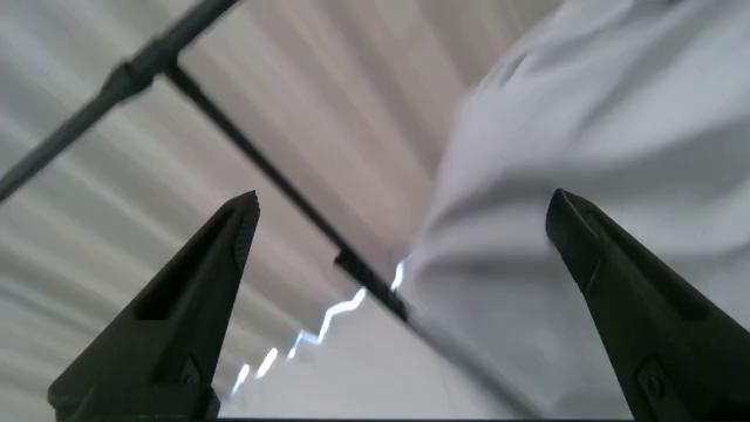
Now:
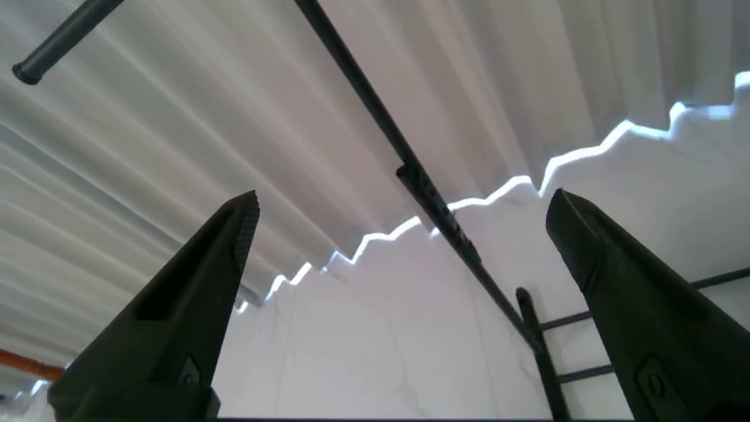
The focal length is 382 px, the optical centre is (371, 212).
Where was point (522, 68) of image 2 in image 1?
[446, 143]
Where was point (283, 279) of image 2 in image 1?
[248, 370]
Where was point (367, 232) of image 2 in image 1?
[330, 305]
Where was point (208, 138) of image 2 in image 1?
[159, 239]
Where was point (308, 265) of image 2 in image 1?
[274, 351]
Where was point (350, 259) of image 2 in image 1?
[316, 338]
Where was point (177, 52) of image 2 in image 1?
[124, 162]
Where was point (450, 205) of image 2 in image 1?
[406, 271]
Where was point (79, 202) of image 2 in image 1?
[20, 321]
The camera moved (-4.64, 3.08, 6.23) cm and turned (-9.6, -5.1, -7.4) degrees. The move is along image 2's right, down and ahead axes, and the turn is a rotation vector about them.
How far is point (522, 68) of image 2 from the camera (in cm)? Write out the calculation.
In image 1: (446, 143)
Lens distortion: small
Without the rotation = (446, 143) rotated by (9.6, 5.1, 7.4) degrees = (499, 85)
Parallax in x = 499 − 522 = -23 px
Pixels from centre = 499 − 371 = 128 px
Depth = (focal length × move right − pixels from centre × move ahead) ÷ parallax = (382 × (-4.64) − 128 × 6.23) ÷ (-23) = (-1772.48 − 797.44) ÷ (-23) = -2569.92 ÷ (-23) = 111.7 cm
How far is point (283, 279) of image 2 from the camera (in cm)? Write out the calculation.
In image 1: (248, 370)
Lens distortion: small
Without the rotation = (248, 370) rotated by (9.6, 5.1, 7.4) degrees = (276, 283)
Parallax in x = 276 − 283 = -7 px, too small to triangulate
Depth by eye ≈ 177.3 cm
